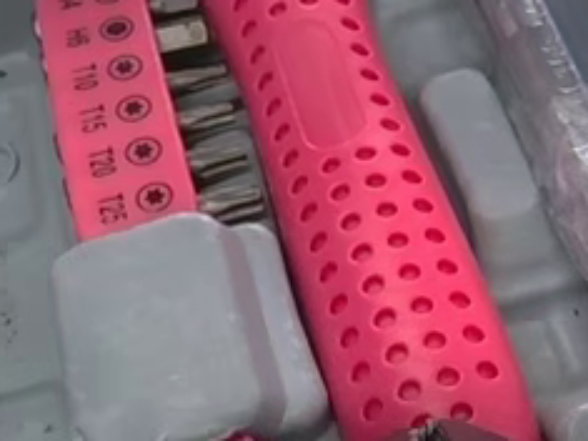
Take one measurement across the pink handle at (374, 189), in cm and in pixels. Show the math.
Physical size ≈ 2.1 cm
Endpoints: (279, 222), (433, 170)
Apparent size = √((433 − 279)² + (222 − 170)²) = 163 px
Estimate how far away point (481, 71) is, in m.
0.141
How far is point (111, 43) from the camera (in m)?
0.138
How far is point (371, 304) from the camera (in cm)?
11.6
